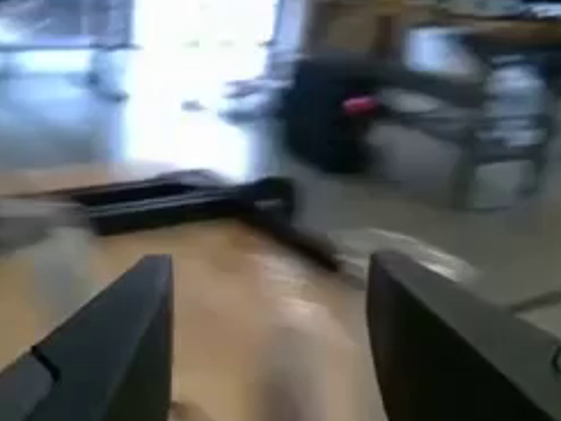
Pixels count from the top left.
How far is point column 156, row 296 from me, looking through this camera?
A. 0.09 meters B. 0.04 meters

A

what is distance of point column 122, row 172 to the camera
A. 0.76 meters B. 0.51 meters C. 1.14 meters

A

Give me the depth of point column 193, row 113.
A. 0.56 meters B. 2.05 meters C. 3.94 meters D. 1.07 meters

C

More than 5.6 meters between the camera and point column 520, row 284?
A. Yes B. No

B

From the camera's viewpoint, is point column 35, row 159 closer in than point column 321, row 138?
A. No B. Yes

B

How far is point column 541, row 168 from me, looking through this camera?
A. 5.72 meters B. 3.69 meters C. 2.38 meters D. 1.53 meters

B

